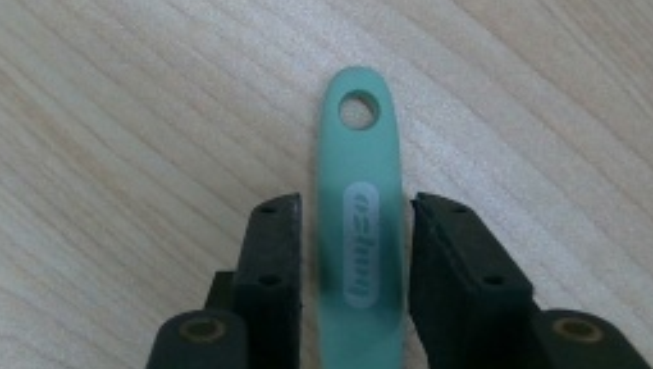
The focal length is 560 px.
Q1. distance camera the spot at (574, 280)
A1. The depth is 11.9 cm.

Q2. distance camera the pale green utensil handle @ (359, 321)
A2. The depth is 9.7 cm.

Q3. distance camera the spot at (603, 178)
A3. The depth is 11.8 cm.

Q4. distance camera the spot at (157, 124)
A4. The depth is 11.4 cm.

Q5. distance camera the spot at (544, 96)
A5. The depth is 11.7 cm.

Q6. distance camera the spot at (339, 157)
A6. The depth is 9.4 cm.

